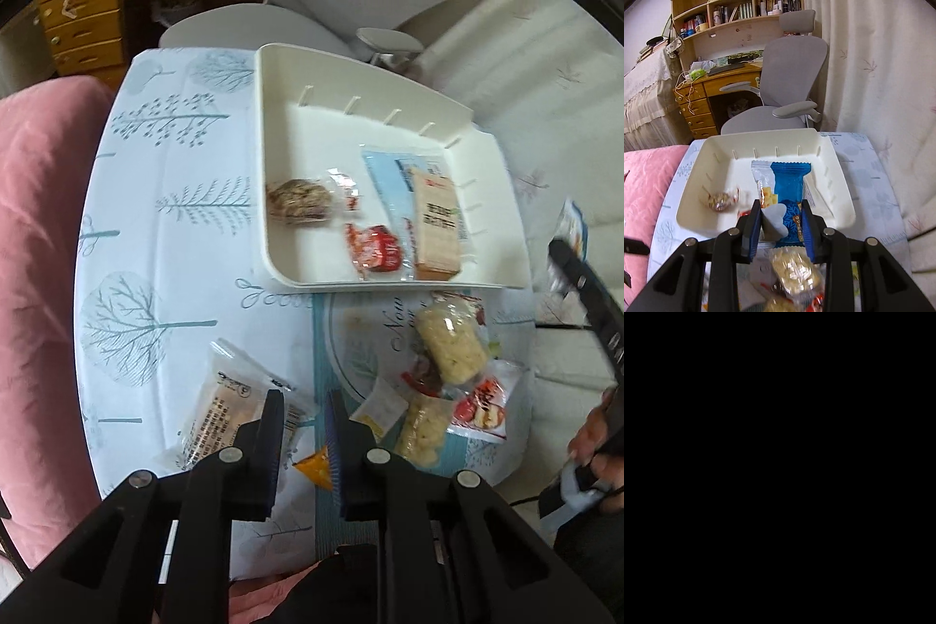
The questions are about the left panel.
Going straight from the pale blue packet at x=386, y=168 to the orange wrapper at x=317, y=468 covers 32.8 centimeters.
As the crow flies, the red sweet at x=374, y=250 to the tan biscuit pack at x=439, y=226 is 9.3 centimeters.
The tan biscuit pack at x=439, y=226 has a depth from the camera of 29.6 centimeters.
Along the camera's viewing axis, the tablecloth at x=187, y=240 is 24.4 centimeters out.
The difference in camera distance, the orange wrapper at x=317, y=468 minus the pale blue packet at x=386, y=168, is -4.6 centimeters.
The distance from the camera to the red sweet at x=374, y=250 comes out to 27.2 centimeters.
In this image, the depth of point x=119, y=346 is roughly 21.5 centimeters.
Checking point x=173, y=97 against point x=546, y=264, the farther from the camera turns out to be point x=546, y=264.
